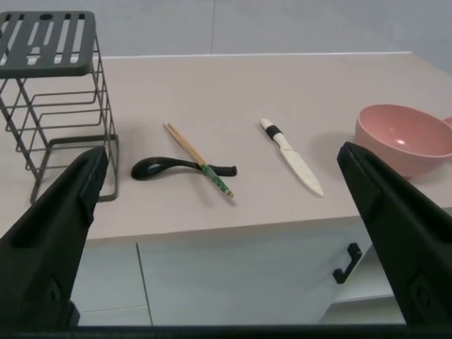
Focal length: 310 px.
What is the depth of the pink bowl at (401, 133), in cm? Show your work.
Physical size ≈ 14.8 cm
Edges: (365, 108), (443, 162)
Size in pixels = √((443 - 365)² + (162 - 108)²) = 95 px
Distance from the camera = focal length × physical size / size in pixels = 310 × 14.8 / 95 = 48.3 cm
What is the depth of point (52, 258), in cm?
8.1
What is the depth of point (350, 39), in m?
0.904
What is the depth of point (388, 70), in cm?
85.0
